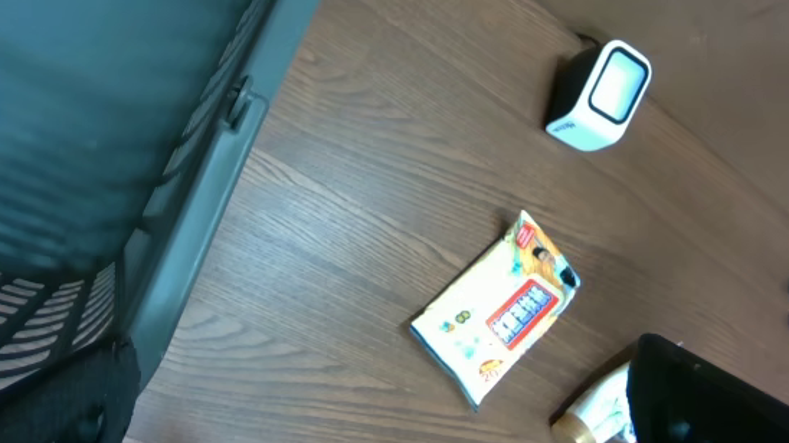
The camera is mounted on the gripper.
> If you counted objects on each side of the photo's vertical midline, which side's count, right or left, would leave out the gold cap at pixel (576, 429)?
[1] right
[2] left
2
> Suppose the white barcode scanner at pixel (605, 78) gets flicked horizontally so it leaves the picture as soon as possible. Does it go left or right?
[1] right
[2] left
1
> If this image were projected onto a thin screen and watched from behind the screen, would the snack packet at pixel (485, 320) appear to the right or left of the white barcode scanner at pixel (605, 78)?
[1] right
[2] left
1
